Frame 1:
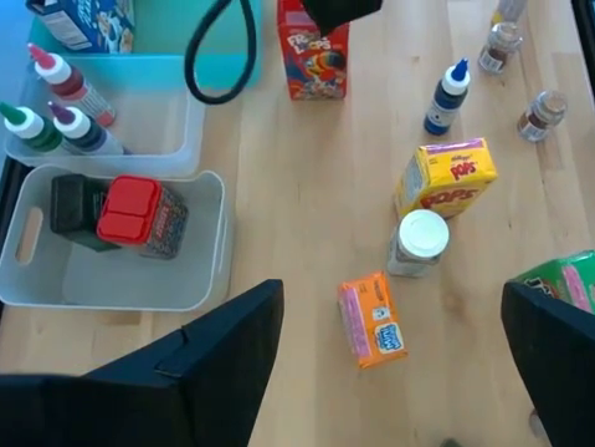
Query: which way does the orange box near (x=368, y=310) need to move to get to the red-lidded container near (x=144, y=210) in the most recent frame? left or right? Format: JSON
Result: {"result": "left"}
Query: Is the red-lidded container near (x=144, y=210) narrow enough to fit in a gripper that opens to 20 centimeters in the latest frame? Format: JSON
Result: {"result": true}
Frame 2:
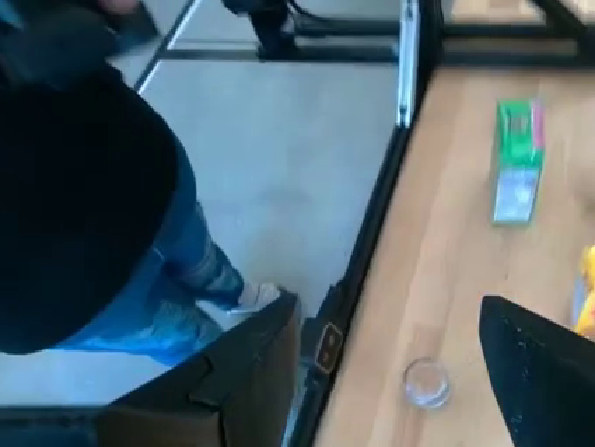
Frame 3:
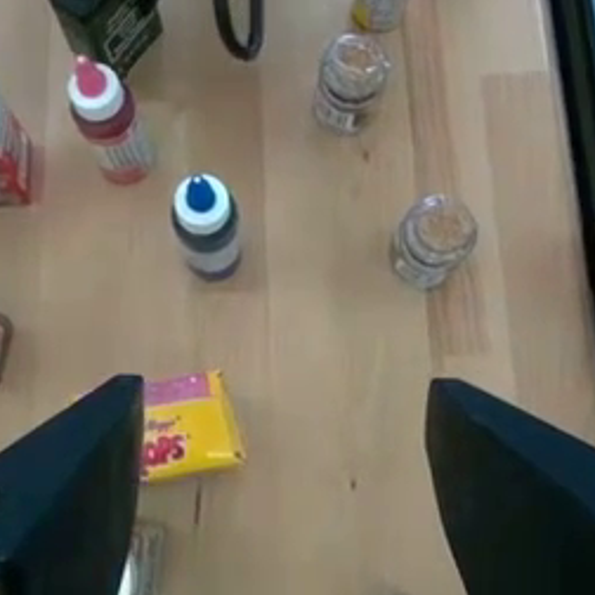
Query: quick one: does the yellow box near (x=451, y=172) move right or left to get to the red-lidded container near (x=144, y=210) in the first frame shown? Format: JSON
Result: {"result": "left"}
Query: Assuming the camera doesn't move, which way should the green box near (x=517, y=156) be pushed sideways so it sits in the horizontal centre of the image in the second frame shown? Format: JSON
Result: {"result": "left"}
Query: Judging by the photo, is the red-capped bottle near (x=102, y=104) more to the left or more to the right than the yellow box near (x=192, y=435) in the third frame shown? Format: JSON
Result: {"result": "left"}
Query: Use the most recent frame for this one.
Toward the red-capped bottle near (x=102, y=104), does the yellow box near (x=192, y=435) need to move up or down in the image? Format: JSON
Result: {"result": "up"}
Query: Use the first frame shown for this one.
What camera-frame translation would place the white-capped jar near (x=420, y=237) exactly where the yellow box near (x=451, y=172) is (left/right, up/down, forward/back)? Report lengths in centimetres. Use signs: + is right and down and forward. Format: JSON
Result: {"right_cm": 2.8, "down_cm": -5.8, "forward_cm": 0.0}
